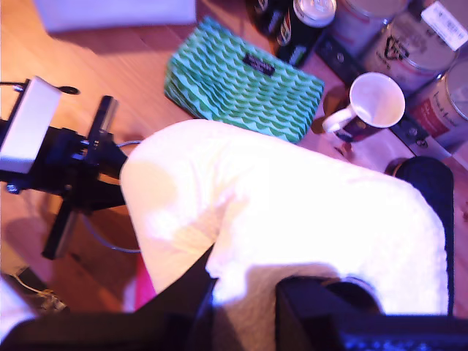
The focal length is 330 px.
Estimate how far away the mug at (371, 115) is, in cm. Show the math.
True size ≈ 6.5 cm
Edges: (349, 98), (387, 127)
Apparent size = √((387 - 349)² + (127 - 98)²) = 48 px
Depth = focal length × true size / apparent size = 330 × 6.5 / 48 = 44.7 cm
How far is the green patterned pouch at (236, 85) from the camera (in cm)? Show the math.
True size ≈ 21.7 cm
Edges: (176, 52), (308, 126)
Apparent size = √((308 - 176)² + (126 - 52)²) = 151 px
Depth = focal length × true size / apparent size = 330 × 21.7 / 151 = 47.4 cm
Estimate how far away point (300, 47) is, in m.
0.49
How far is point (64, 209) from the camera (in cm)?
31.0
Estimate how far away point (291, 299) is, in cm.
8.4
